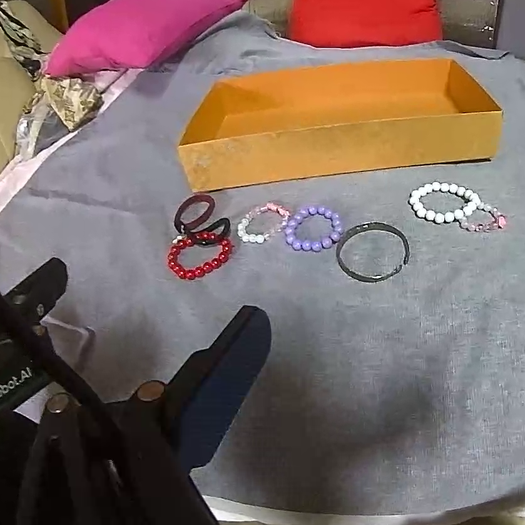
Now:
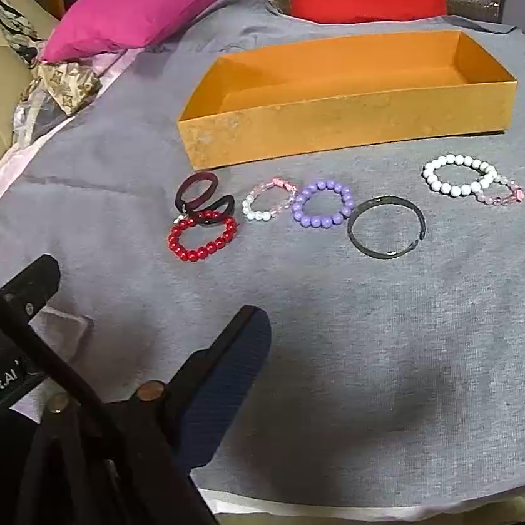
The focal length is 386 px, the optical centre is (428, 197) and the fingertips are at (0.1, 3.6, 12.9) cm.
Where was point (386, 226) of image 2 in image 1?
[373, 251]
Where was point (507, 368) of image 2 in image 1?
[484, 387]
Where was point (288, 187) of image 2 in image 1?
[281, 211]
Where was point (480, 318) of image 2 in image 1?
[459, 339]
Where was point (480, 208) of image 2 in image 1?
[463, 234]
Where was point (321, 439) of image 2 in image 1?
[311, 451]
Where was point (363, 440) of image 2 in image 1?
[351, 451]
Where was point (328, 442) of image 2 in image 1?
[318, 453]
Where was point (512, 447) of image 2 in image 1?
[489, 461]
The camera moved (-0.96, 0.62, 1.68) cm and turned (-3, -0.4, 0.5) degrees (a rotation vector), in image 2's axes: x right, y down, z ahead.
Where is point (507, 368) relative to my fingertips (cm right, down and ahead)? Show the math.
Match in image 1: (484, 387)
Lens distortion: noticeable, but triangulation still works here
Without the rotation = (484, 387) rotated by (3, 0.4, -0.5) degrees = (487, 362)
Parallax in x = 487 - 507 = -20 px
Pixels from centre = 487 - 428 = 59 px
Depth = (focal length × move right - pixels from centre × move ahead) / parallax = (386 × (-0.96) - 59 × 1.68) / (-20) = (-370.56 - 99.12) / (-20) = -469.68 / (-20) = 23.5 cm
Right of the camera ≈ 5.3 cm
Down from the camera ≈ 11.4 cm
Offset = (right, down, depth) - fingertips = (5.3, 11.4, 23.5) - (0.1, 3.6, 12.9) = (5.2, 7.8, 10.6) cm
Would closing now pinch that exact spot? no
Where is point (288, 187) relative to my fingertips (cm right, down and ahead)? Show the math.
Match in image 1: (281, 211)
Lens distortion: small
Without the rotation = (281, 211) rotated by (3, 0.4, -0.5) degrees = (284, 192)
Parallax in y = 192 - 187 = 5 px, too small to triangulate
Depth by eye ≈ 35.5 cm
Right of the camera ≈ -13.5 cm
Down from the camera ≈ -0.9 cm
Offset = (right, down, depth) - fingertips = (-13.5, -0.9, 35.5) - (0.1, 3.6, 12.9) = (-13.6, -4.5, 22.6) cm
Would closing now pinch that exact spot? no
